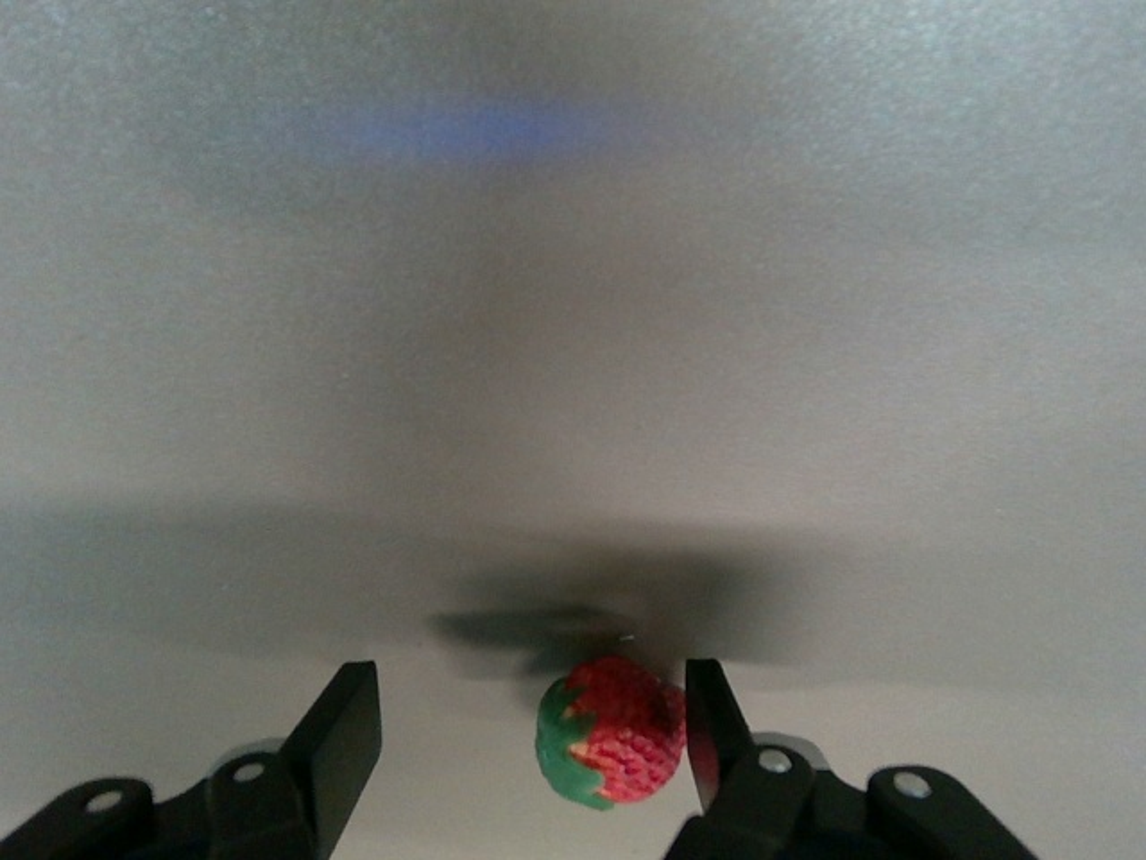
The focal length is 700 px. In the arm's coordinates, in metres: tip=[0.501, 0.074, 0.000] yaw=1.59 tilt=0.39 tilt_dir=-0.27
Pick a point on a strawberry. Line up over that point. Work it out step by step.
Strawberry: pixel (611, 721)
Where the gripper would land: (537, 656)
Offset right in the image ≈ 0.019 m
Offset up in the image ≈ 0.004 m
Image right, in the arm's axes = (cos(yaw), sin(yaw)) = (cos(1.59), sin(1.59)) = (-0.019, 1.000)
Image up, in the arm's axes = (-sin(yaw), cos(yaw)) = (-1.000, -0.019)
Move = offset right × image right + offset up × image up = 0.019 × (-0.019, 1.000) + 0.004 × (-1.000, -0.019) = (-0.004, 0.019) m
New position = tip + move = (0.501, 0.074) + (-0.004, 0.019) = (0.497, 0.093) m
Length of the move = √((-0.004)² + 0.019²) = 0.019 m
Lined up already (within 0.02 m)? 0.019 < 0.02, so yes
